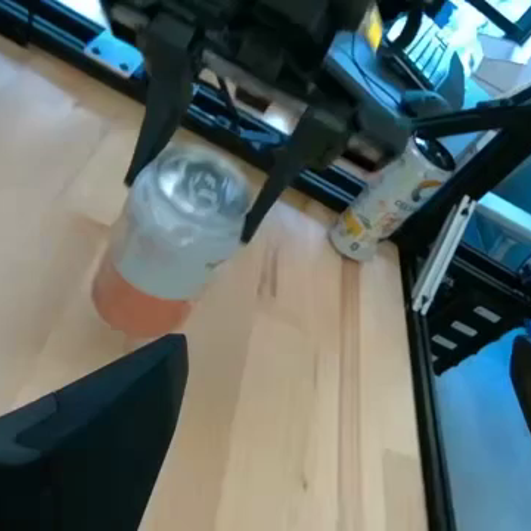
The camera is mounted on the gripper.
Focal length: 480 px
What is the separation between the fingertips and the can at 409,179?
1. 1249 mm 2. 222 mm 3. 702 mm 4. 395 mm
4.
